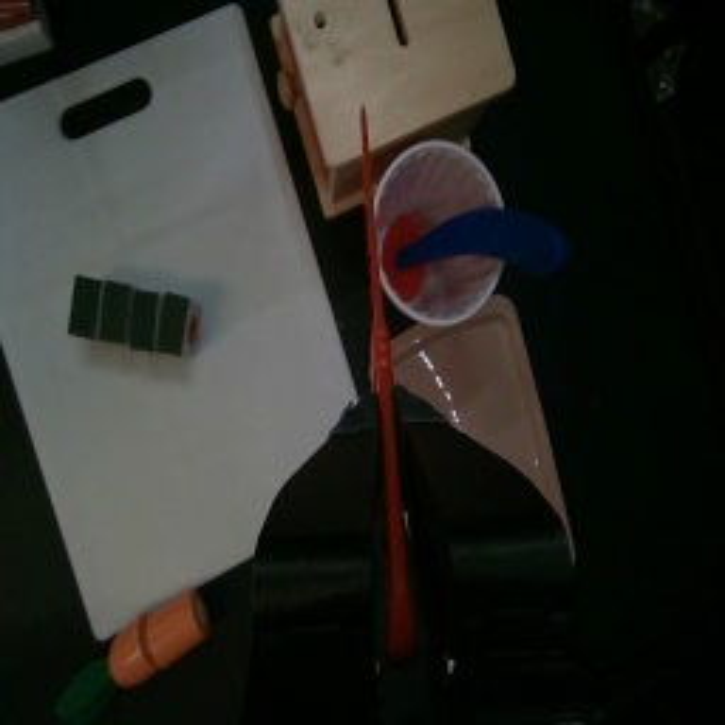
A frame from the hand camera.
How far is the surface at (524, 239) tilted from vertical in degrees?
28°
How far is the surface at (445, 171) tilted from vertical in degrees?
8°
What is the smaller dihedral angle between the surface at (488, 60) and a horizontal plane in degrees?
1°
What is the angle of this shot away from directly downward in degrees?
7°
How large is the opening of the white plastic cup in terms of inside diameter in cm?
9.3cm
